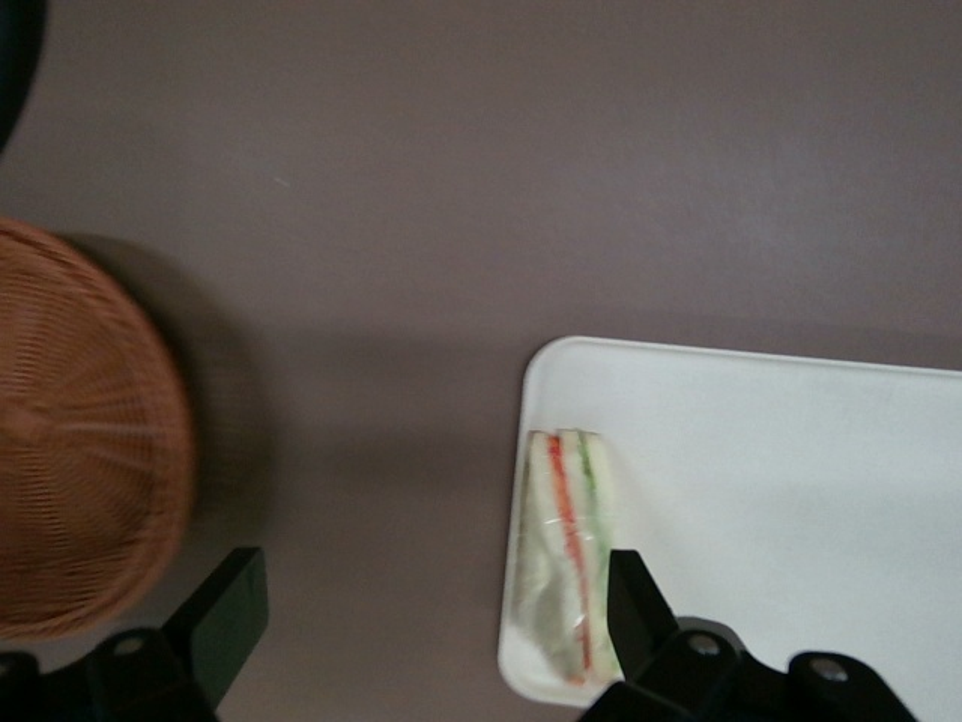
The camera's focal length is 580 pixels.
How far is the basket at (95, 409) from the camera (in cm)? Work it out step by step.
True span ≈ 24.1 cm
Edge pixels: (97, 266), (97, 621)
Apparent span = 621 - 266 = 355 px
Depth = focal length * true span / apparent span = 580 * 24.1 / 355 = 39.4 cm
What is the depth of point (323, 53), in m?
0.373
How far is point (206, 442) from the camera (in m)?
0.426
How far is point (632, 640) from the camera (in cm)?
12.2
